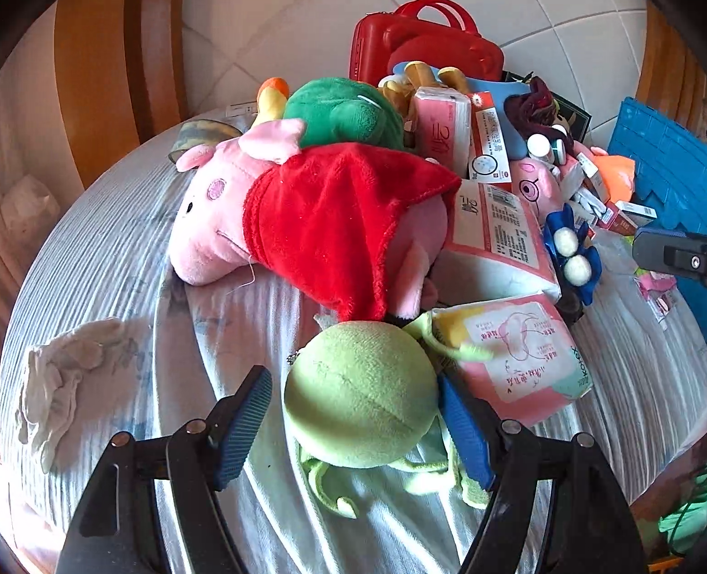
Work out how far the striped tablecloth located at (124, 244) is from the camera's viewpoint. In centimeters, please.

20.6 cm

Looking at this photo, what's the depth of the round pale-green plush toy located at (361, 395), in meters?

0.093 m

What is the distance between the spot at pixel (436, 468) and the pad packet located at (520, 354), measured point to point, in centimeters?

6.5 cm

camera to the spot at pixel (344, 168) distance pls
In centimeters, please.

11.8 cm

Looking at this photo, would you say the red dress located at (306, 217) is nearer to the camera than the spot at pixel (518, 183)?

yes

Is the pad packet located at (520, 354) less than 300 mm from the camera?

yes

